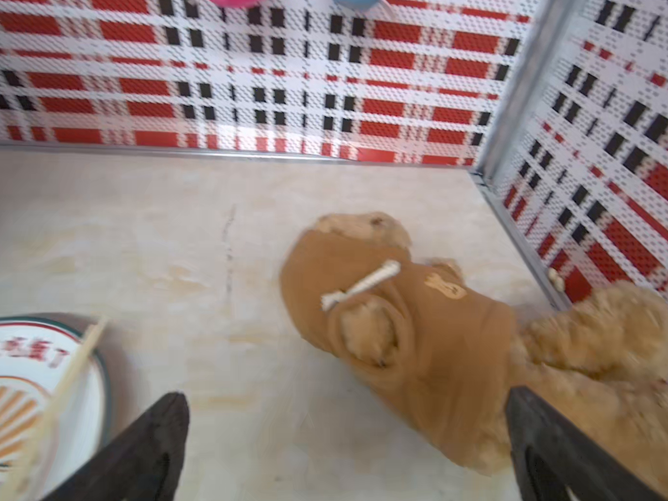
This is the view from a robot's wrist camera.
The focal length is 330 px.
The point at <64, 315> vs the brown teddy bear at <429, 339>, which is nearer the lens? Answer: the brown teddy bear at <429, 339>
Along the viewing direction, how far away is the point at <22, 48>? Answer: 43.4 centimeters
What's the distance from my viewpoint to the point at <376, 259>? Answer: 25.1 centimeters
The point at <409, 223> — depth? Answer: 43.2 centimeters
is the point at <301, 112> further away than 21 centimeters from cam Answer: yes
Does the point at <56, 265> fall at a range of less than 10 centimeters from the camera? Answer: no
